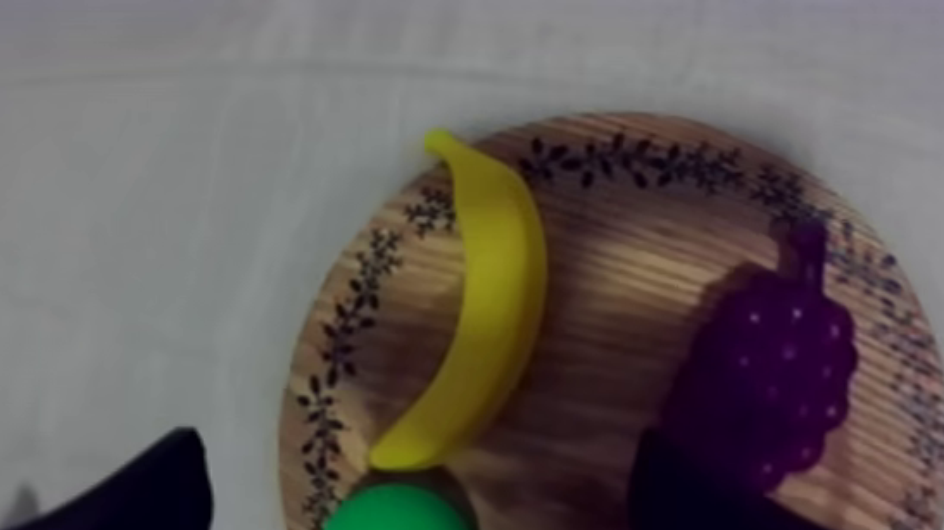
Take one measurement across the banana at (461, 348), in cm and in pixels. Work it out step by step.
Actual size: about 12.5 cm
Edge pixels: (442, 461), (495, 160)
Size in the image = sqrt((495 - 442)^2 + (461 - 160)^2) = 306 px
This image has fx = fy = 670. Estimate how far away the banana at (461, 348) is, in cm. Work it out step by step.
Depth = focal length * actual size / size in the image = 670 * 12.5 / 306 = 27.4 cm
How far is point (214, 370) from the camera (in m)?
0.344
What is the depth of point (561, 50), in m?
0.287
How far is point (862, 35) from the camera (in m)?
0.241
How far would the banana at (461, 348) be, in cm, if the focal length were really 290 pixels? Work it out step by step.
Depth = focal length * actual size / size in the image = 290 * 12.5 / 306 = 11.8 cm
